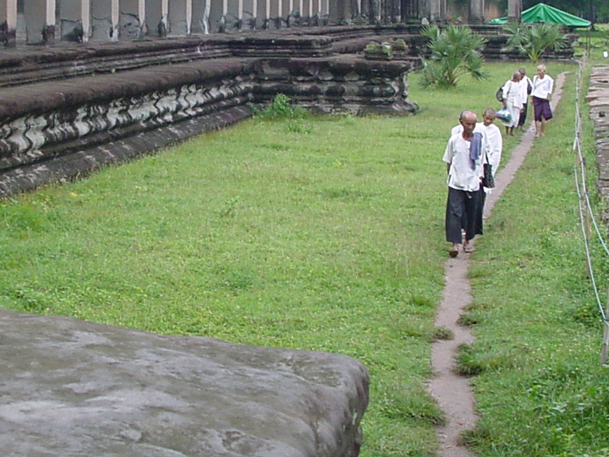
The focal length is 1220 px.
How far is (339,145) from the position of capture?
47.1ft

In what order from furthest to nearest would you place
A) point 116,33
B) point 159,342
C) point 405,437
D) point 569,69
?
point 569,69 → point 116,33 → point 405,437 → point 159,342

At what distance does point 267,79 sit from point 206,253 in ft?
33.8

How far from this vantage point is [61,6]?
613 inches

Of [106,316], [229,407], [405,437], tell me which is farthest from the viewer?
[106,316]

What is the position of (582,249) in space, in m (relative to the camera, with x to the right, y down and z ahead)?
(1.89, 0.13, 8.50)

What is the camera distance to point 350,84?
1786 cm

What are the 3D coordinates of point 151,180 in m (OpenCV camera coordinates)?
(-1.37, -0.43, 10.87)

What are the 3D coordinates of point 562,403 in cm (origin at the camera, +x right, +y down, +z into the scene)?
(105, 71, 516)

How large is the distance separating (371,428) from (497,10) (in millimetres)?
57408

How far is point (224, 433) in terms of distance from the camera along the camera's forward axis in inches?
67.9

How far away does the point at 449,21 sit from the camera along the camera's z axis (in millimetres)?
40559

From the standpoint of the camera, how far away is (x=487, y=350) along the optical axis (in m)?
6.27

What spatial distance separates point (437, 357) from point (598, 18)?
182ft

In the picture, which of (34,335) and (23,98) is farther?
(23,98)

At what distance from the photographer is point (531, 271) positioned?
808cm

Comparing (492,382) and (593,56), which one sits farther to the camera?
(593,56)

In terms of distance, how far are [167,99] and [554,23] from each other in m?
29.5

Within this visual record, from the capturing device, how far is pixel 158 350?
2114 millimetres

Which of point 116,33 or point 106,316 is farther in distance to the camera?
point 116,33

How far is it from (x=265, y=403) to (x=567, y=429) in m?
3.29

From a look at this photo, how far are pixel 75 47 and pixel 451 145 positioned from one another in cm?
585

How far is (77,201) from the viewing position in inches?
371
